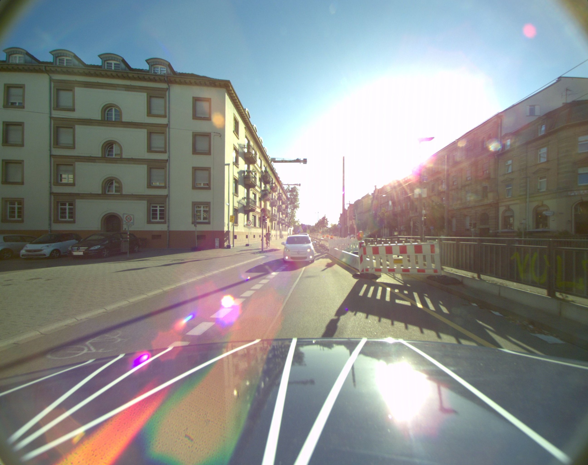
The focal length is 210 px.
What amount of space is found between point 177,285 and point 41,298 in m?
3.13

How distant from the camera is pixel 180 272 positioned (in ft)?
29.2

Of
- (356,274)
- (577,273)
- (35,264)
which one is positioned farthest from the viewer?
(35,264)

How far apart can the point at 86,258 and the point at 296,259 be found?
12176mm

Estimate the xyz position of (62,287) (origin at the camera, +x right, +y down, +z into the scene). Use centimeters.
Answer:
(-736, 165, 653)

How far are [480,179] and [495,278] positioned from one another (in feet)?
133

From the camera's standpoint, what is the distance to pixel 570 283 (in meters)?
3.15

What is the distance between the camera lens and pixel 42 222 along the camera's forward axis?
17.4 meters

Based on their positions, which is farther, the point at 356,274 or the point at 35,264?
the point at 35,264

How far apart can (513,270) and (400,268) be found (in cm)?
256

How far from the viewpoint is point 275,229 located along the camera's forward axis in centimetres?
4805

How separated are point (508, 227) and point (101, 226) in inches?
1945

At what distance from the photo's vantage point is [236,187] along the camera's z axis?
2243 cm

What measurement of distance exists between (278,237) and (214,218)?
34338 mm

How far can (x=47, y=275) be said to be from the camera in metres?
8.05

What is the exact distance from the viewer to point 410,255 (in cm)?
612

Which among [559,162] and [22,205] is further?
[559,162]

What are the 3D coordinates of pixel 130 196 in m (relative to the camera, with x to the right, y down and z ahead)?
(-14.34, -3.32, 18.01)

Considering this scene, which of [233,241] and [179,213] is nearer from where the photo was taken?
[179,213]

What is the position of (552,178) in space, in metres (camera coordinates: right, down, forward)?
(29.67, -6.49, 23.83)

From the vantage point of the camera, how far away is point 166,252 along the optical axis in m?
16.1

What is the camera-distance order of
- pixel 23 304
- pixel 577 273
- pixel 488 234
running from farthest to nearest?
pixel 488 234 > pixel 23 304 > pixel 577 273

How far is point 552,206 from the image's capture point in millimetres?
23807
